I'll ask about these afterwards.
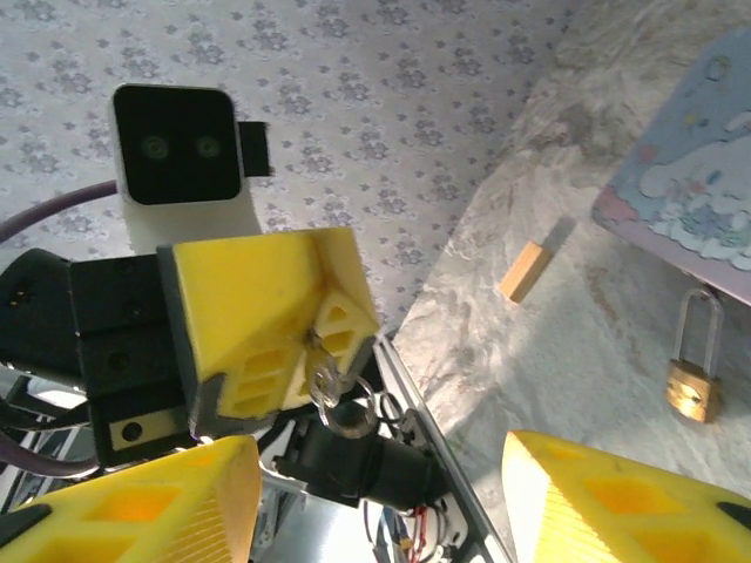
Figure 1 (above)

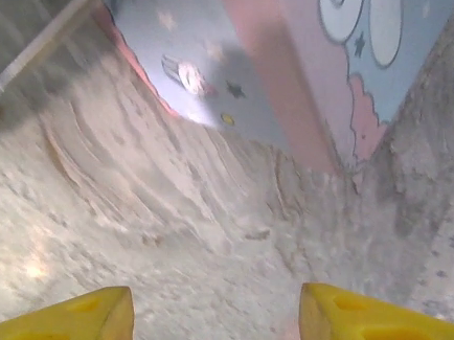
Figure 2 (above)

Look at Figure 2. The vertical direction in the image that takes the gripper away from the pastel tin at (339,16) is down.
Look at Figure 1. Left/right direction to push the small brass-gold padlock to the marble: left.
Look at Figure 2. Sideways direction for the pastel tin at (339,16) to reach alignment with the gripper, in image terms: left.
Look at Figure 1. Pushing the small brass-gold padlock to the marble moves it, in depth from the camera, farther
